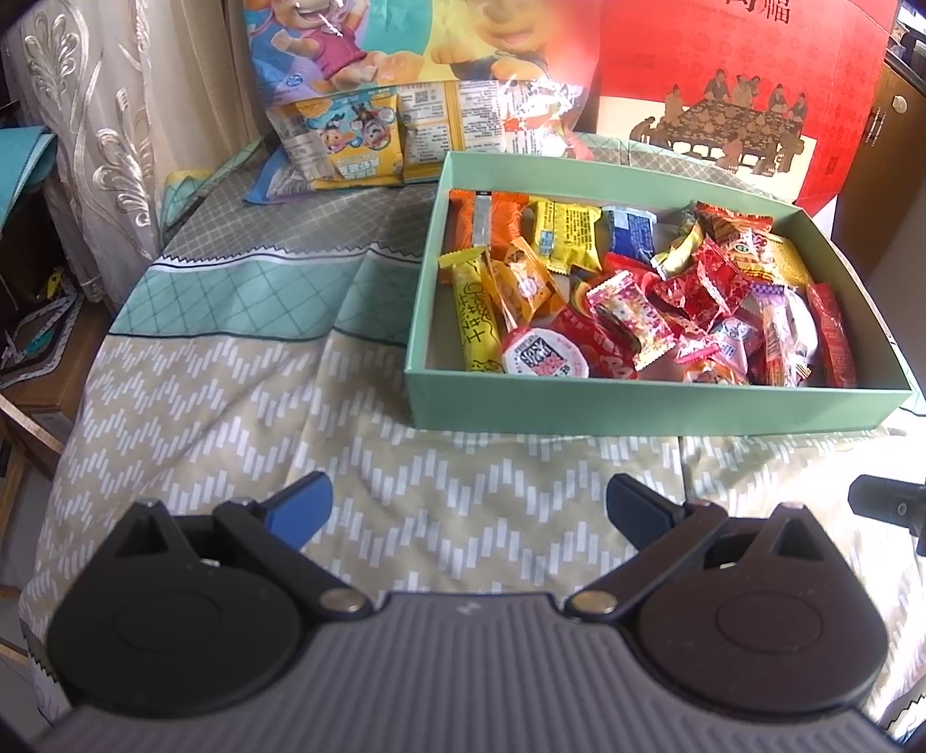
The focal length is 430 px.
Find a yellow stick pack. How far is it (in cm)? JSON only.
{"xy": [475, 324], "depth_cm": 26.3}
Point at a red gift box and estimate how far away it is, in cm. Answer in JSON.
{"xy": [739, 87], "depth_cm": 36.9}
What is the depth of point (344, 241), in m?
0.344
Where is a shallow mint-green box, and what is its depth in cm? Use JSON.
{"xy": [637, 413], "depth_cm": 22.3}
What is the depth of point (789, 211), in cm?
33.8
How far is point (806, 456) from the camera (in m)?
0.222
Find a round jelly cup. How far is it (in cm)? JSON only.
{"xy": [541, 355], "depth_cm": 24.4}
